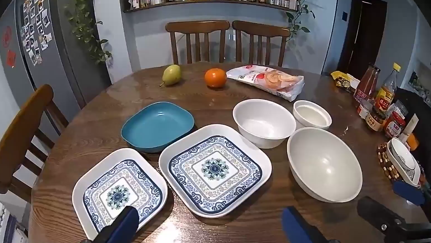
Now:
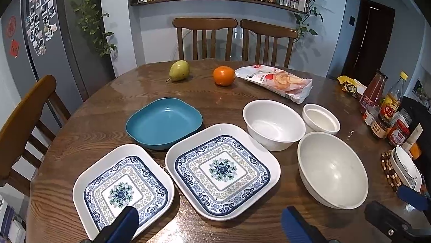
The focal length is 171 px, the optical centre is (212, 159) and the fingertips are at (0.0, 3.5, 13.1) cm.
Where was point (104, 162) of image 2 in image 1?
[101, 166]
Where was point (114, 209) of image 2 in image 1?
[111, 211]
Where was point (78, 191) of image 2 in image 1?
[77, 195]
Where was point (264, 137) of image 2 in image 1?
[254, 136]
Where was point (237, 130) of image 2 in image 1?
[228, 130]
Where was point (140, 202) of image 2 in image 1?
[136, 203]
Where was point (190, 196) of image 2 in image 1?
[183, 195]
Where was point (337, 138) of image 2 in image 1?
[328, 132]
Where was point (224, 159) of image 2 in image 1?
[216, 158]
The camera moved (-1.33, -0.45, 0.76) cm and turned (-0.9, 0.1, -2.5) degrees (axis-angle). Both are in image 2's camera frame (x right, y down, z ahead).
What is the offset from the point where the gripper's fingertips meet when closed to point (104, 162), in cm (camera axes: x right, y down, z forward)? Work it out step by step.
Match in image 1: (101, 166)
Lens distortion: too large to triangulate
Depth by eye ≈ 24.7 cm
Right of the camera ≈ -18.3 cm
Down from the camera ≈ 0.5 cm
Offset = (right, down, depth) - fingertips = (-18.3, 0.5, 24.7) - (0.0, 3.5, 13.1) = (-18.3, -3.0, 11.6) cm
If I closed now, would that point be between the fingertips? no
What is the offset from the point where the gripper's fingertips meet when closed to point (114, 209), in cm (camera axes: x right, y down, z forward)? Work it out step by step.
Match in image 1: (111, 211)
Lens distortion: too large to triangulate
Depth by eye ≈ 21.1 cm
Right of the camera ≈ -14.3 cm
Down from the camera ≈ 7.4 cm
Offset = (right, down, depth) - fingertips = (-14.3, 7.4, 21.1) - (0.0, 3.5, 13.1) = (-14.3, 3.9, 8.0) cm
If I closed now, would that point be between the fingertips? no
